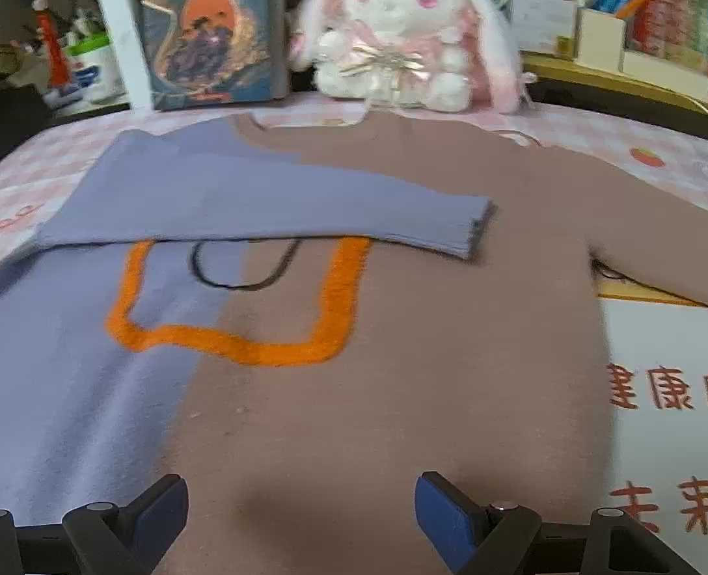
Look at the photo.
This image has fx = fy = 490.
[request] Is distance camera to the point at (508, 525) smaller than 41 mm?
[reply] no
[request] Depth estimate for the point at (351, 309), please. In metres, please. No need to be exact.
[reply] 0.23 m
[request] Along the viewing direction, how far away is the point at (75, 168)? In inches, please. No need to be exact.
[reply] 17 in
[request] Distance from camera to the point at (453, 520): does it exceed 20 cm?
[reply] no
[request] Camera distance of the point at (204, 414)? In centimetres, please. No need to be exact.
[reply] 19 cm
